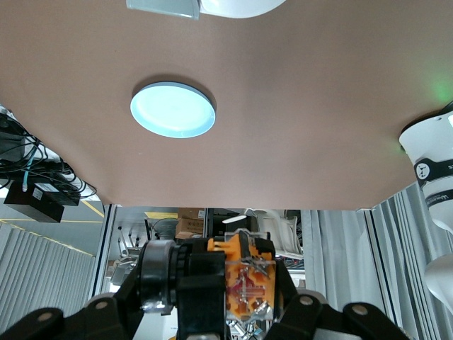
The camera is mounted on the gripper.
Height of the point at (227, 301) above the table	39.8 cm.
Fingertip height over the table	38.1 cm.
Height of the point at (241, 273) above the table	38.6 cm.
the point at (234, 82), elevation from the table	0.0 cm.
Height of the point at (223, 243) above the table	37.1 cm.
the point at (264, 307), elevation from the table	40.0 cm.
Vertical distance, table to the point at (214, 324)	40.7 cm.
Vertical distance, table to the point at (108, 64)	0.0 cm.
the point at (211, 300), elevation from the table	39.7 cm.
